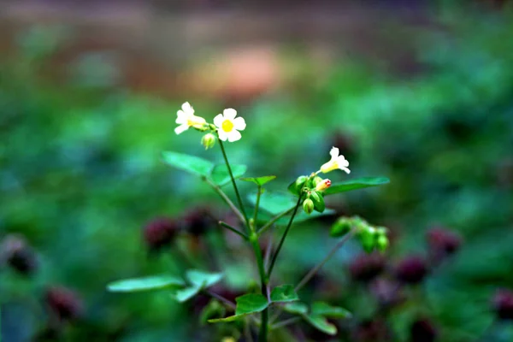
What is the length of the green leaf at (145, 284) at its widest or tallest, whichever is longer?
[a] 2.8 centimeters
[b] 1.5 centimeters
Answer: a
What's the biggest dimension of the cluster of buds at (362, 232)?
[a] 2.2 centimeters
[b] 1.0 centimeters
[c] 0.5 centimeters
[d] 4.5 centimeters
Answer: a
